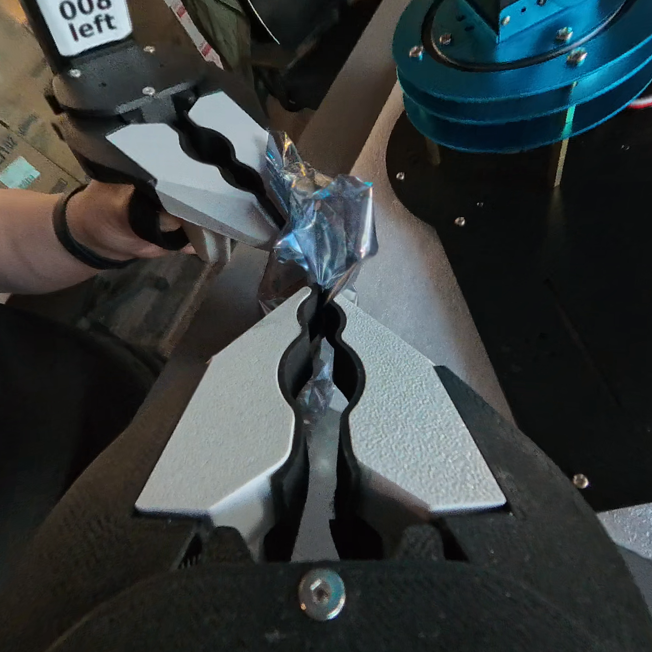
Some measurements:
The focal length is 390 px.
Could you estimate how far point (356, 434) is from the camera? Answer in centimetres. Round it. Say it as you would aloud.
eight centimetres

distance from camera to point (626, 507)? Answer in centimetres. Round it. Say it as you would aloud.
fifteen centimetres

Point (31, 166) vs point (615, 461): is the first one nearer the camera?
no

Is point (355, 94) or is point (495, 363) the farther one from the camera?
point (355, 94)

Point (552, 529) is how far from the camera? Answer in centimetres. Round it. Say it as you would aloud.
six centimetres

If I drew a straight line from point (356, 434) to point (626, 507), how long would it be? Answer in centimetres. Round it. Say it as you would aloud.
fourteen centimetres

